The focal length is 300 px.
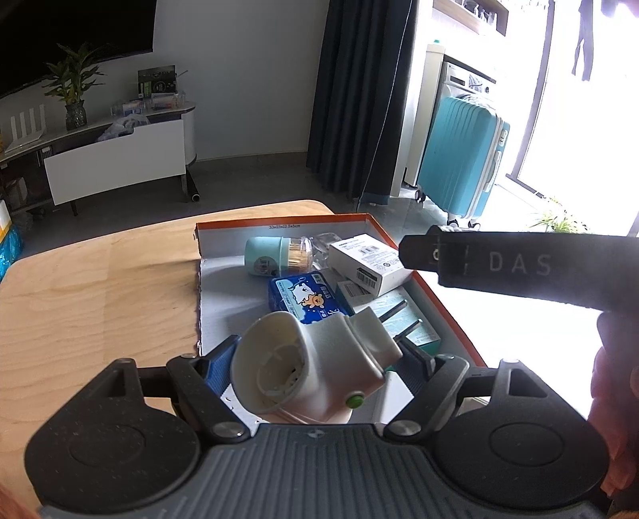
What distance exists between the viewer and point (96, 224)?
1.018 metres

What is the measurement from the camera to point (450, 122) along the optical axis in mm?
1114

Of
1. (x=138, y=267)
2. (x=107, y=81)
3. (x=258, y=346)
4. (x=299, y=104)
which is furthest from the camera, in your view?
(x=299, y=104)

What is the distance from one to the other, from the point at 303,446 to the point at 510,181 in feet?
8.358

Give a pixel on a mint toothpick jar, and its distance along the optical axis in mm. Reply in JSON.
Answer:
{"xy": [275, 255], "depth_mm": 254}

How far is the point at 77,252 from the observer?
30.6cm

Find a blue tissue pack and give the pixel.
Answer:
(305, 297)

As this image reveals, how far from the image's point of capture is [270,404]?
0.101 m

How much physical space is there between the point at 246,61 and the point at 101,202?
99.9cm

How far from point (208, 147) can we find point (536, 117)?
7.248 ft

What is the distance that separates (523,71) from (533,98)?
21.7cm

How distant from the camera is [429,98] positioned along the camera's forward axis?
117.1cm

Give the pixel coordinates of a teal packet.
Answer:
(407, 319)

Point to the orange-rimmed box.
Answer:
[443, 303]

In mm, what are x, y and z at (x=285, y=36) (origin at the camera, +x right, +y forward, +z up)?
(-160, 1176, 1230)

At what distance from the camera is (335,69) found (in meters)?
1.146

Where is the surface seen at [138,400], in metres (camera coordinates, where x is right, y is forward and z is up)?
(-0.049, 0.067, -0.034)

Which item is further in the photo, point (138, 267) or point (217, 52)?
point (217, 52)

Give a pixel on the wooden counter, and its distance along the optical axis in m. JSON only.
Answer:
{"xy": [99, 287], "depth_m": 0.265}

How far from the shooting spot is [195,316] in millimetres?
253

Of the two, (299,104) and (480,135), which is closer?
(480,135)

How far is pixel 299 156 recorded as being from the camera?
66.20 inches

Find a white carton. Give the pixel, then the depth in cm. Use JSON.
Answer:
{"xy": [369, 261], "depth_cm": 22.7}
